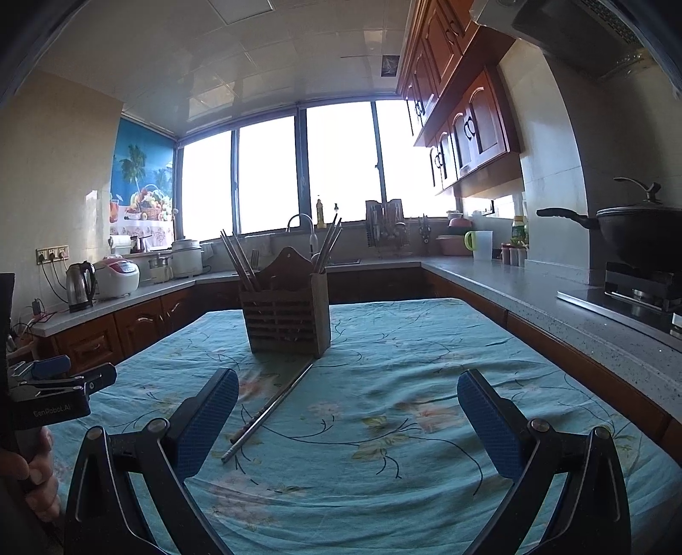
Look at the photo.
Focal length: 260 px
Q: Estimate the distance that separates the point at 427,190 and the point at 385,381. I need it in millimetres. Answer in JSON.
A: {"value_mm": 2012}
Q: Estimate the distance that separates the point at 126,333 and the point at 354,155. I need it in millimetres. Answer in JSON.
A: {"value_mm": 2075}
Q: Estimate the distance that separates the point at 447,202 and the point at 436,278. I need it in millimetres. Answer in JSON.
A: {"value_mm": 1226}
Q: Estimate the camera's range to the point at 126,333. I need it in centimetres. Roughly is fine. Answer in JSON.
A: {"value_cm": 91}
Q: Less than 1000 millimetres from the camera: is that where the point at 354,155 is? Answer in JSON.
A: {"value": false}
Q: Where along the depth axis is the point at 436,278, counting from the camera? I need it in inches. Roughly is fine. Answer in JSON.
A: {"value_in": 43}
